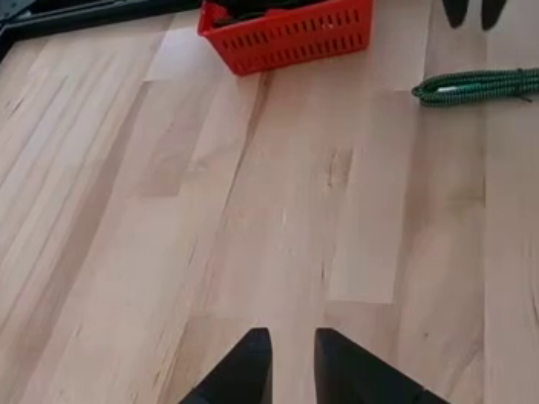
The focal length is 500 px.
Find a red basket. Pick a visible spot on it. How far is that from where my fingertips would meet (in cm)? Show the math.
Where the fingertips would meet: pixel (296, 354), depth ≈ 11.0 cm
Red basket: pixel (319, 31), depth ≈ 41.6 cm
Ahead = object depth - fingertip depth = 41.6 - 11.0 = 30.6 cm
Right of the fingertips ≈ 4.8 cm
Down from the fingertips ≈ -21.9 cm
Distance = sqrt(ahead^2 + right^2 + down^2) = sqrt(30.6^2 + 4.8^2 + (-21.9)^2) = 37.9 cm
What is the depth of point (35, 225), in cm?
44.8
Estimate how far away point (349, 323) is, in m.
0.31
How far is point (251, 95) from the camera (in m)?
0.45
